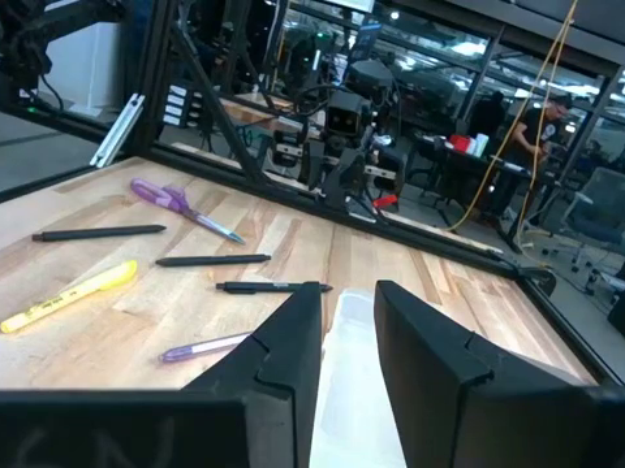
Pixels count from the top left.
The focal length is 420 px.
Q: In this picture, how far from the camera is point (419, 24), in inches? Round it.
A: 167 in
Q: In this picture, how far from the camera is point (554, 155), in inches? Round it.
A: 162 in
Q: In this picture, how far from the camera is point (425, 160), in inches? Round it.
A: 167 in
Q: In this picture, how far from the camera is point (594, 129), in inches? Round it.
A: 166 in
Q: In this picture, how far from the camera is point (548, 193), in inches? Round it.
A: 164 in
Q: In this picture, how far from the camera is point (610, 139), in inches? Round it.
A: 166 in
